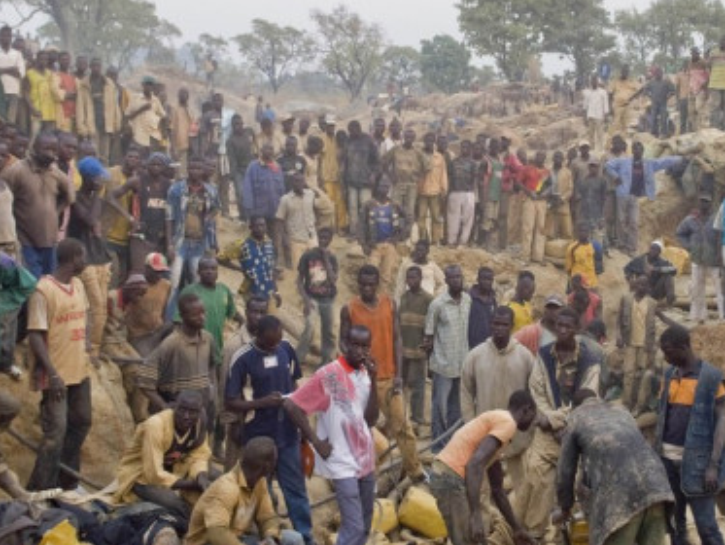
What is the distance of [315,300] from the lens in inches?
479

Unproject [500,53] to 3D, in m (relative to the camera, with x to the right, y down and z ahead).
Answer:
(5.30, -8.40, 37.19)

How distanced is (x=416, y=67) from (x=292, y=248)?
3258 centimetres

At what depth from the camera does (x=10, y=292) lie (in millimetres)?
7221

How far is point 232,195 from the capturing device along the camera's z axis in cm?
1667

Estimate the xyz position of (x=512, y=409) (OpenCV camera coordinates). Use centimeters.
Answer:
(99, 90, 648)

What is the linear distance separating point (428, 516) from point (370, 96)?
39.4 m

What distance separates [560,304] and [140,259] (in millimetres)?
4626

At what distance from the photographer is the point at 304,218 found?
1318 centimetres

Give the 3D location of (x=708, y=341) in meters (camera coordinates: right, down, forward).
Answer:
(4.83, 0.97, 13.44)

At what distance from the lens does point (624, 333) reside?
12.6 meters

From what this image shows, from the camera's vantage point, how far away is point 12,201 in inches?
336

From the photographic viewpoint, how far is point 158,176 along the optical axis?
1072 centimetres

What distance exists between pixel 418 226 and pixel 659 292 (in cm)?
487

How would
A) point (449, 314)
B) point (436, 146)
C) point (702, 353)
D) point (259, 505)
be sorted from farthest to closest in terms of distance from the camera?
point (436, 146)
point (702, 353)
point (449, 314)
point (259, 505)

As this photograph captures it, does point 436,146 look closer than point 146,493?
No

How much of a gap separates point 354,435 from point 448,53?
37.2 m

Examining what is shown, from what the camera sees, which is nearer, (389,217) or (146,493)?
(146,493)

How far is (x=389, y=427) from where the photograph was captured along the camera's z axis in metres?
10.1

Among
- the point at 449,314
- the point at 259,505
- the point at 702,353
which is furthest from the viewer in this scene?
the point at 702,353

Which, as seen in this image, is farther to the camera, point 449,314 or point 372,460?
point 449,314

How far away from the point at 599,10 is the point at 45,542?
34.4 meters

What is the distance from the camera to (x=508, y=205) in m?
17.3
